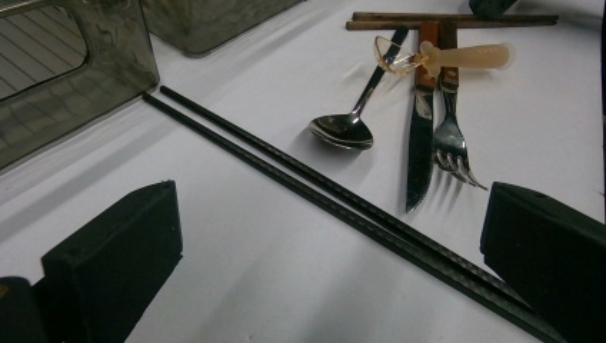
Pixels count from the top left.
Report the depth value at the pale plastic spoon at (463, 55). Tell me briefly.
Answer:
I'd estimate 225 millimetres.
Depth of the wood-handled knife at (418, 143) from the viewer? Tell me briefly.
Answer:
Roughly 182 millimetres.
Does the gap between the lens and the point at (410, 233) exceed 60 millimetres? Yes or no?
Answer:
yes
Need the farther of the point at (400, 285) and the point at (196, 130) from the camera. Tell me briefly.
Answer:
The point at (196, 130) is the farther one.
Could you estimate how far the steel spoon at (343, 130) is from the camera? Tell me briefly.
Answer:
174 millimetres or so.
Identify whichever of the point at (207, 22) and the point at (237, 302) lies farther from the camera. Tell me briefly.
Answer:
The farther one is the point at (207, 22).
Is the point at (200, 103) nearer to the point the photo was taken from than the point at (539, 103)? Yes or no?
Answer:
yes
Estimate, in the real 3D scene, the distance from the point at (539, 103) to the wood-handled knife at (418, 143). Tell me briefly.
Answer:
Somewhere around 134 millimetres.
